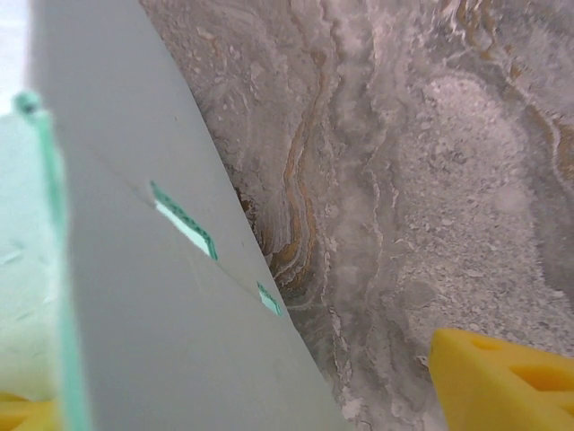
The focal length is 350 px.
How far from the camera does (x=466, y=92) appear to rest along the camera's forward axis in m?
0.159

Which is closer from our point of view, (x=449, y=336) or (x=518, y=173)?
(x=449, y=336)

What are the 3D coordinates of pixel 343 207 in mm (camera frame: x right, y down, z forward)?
(25, -4, 158)

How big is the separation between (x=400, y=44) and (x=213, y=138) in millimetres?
105

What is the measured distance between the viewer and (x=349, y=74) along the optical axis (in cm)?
17.5

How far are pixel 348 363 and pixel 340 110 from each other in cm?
11.5

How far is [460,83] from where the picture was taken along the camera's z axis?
16.1 centimetres

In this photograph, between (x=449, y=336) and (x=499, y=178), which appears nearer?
(x=449, y=336)

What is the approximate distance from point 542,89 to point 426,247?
0.288ft

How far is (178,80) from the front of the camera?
0.178 metres

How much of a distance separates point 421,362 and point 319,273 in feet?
0.172

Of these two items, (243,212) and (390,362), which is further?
(243,212)

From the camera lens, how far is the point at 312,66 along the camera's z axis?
0.181 metres

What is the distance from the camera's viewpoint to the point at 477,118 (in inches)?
6.11

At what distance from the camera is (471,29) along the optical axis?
0.548ft

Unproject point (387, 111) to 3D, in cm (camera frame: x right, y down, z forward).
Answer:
(4.7, -4.9, 16.5)

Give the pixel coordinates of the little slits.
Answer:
(184, 220)

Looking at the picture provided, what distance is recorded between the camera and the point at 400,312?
0.464ft
